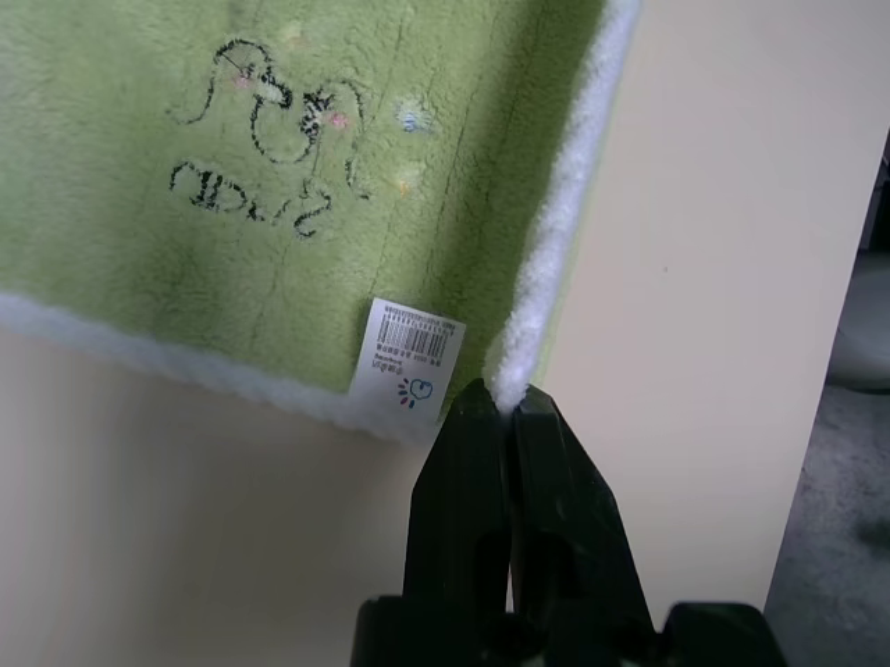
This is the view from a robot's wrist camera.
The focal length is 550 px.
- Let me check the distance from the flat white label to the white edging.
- They're about 49 mm apart.
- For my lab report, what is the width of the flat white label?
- Something like 23 mm.
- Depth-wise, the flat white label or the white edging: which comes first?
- The white edging is closest.
